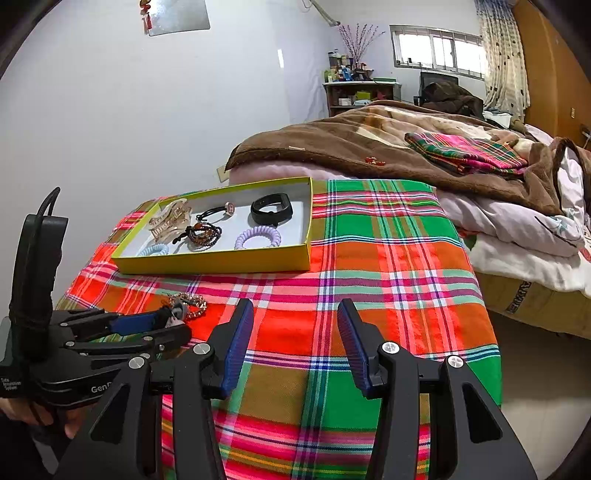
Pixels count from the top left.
**Quick one: depth of pixel (236,438)? Answer in a sentence.**
Pixel (236,438) sits about 0.108 m away.

**In this picture, how far from the camera is the plaid cloth at (369,258)? Answer in a sentence.**
Its depth is about 0.214 m.

**Could you estimate how far the brown blanket at (369,140) is from the camera? Tell me briefly.**
0.568 m or so.

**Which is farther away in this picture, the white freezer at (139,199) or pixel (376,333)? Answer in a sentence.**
No white freezer in view, so I can't say.

**Pixel (425,217) is how far from pixel (314,106)? Tell me briefly.**
2.005 m or so.

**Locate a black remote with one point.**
I'd need a view that shows the black remote, and this one doesn't.

